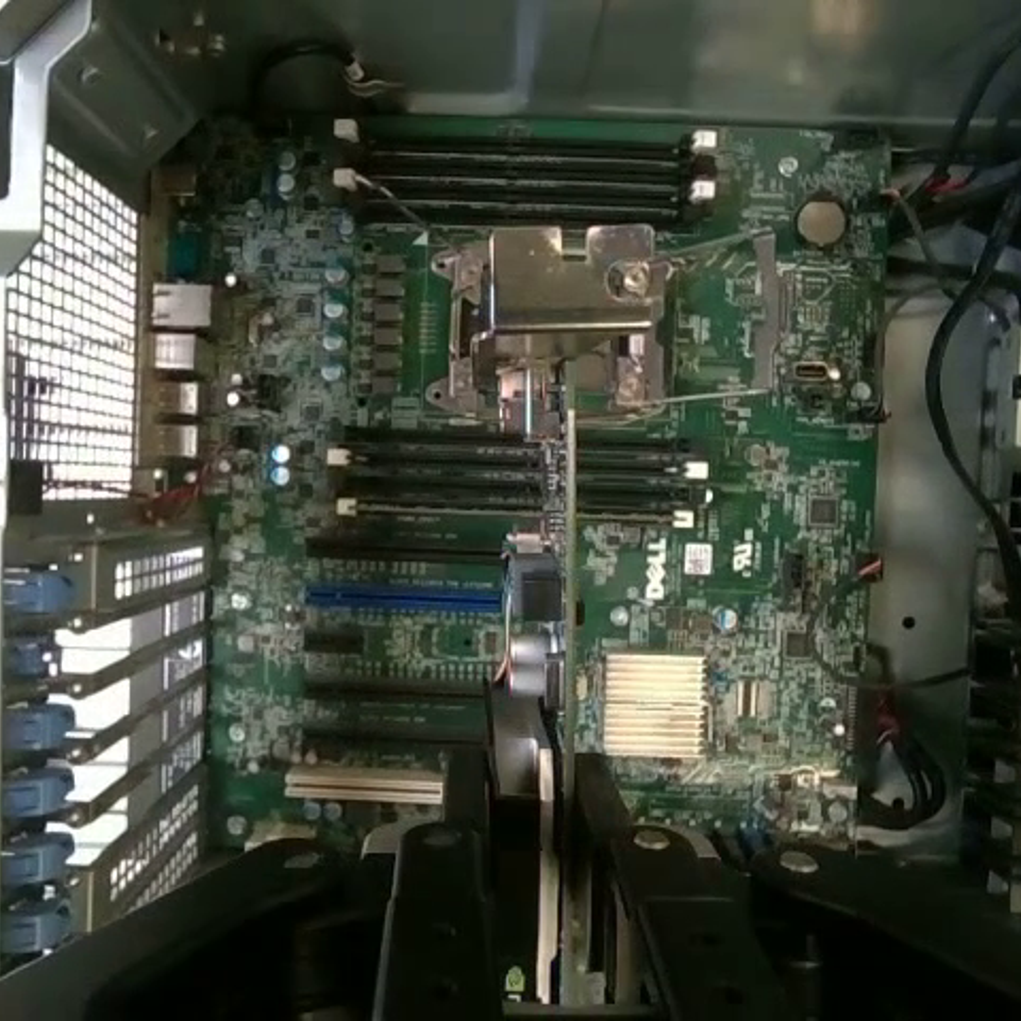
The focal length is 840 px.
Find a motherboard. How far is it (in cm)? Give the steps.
Location: (700, 277)
Endpoints: (205, 481), (873, 481)
Apparent span = 873 - 205 = 668 px
True span ~ 28.6 cm
Depth = focal length * true span / apparent span = 840 * 28.6 / 668 = 36.0 cm
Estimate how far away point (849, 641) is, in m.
0.36
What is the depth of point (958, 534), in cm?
36.7
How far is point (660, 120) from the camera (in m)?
0.35
